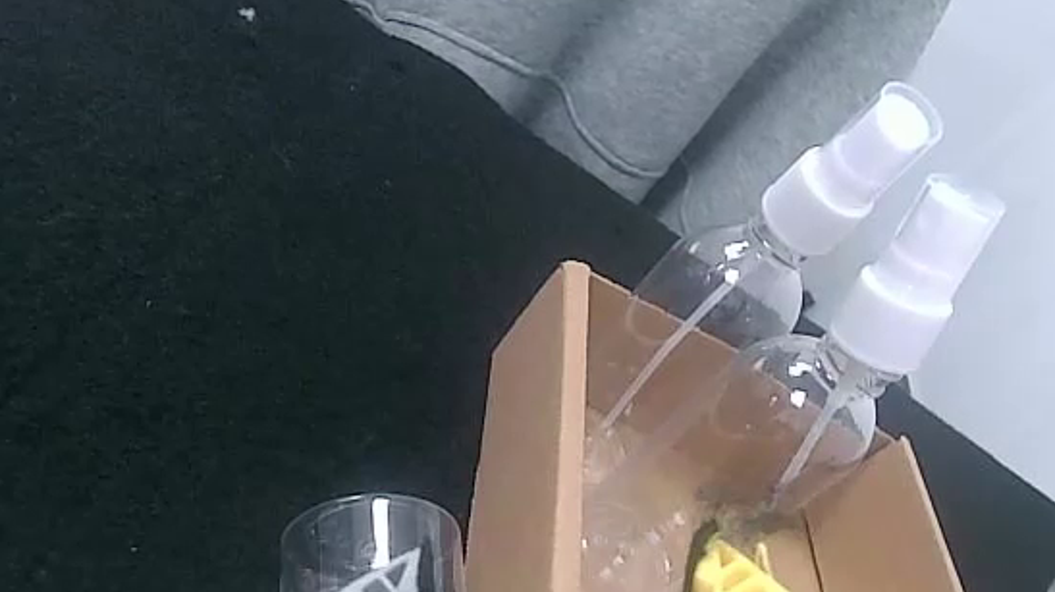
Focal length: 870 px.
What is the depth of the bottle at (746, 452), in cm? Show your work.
Real size ~ 14.6 cm
Edge pixels: (595, 589), (992, 230)
Size in the image = sqrt((992 - 595)**2 + (589 - 230)**2) = 535 px
Depth = focal length * real size / size in the image = 870 * 14.6 / 535 = 23.7 cm
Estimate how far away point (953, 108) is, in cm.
134.3
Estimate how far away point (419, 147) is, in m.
0.354
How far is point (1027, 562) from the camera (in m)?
0.443
